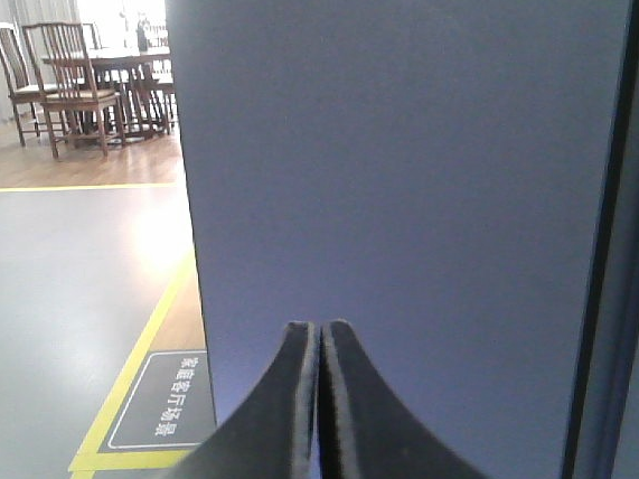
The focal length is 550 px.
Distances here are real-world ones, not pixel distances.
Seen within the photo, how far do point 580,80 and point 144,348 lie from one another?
1699 mm

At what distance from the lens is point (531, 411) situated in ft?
2.00

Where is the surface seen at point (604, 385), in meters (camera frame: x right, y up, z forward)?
(0.306, -0.157, 0.603)

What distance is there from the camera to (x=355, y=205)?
51.5 cm

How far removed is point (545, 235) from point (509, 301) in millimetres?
76

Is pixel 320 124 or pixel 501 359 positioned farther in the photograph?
pixel 501 359

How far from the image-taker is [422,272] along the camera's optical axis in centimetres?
54.3

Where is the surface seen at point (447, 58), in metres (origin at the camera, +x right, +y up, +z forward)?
(0.109, 0.155, 0.470)

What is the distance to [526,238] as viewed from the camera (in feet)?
1.75

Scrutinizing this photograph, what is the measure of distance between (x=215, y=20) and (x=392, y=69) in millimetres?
154

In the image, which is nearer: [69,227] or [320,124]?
[320,124]

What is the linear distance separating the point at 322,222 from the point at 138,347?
1550 mm

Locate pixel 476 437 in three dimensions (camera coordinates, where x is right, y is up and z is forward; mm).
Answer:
(173, -218, 620)

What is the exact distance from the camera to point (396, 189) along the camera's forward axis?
511 mm

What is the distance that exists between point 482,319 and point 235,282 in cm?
25.2

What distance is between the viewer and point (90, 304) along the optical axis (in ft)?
7.15

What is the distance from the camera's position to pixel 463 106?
19.10 inches

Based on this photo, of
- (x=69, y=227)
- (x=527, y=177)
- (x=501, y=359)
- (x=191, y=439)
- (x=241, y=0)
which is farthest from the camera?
(x=69, y=227)

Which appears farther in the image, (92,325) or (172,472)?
(92,325)

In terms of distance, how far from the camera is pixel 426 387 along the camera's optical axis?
59.3cm

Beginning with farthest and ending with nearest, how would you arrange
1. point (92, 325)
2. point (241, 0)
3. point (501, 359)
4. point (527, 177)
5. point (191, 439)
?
point (92, 325) > point (191, 439) > point (501, 359) > point (527, 177) > point (241, 0)

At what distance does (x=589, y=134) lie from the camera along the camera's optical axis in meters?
0.49

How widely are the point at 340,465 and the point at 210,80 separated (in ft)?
1.45
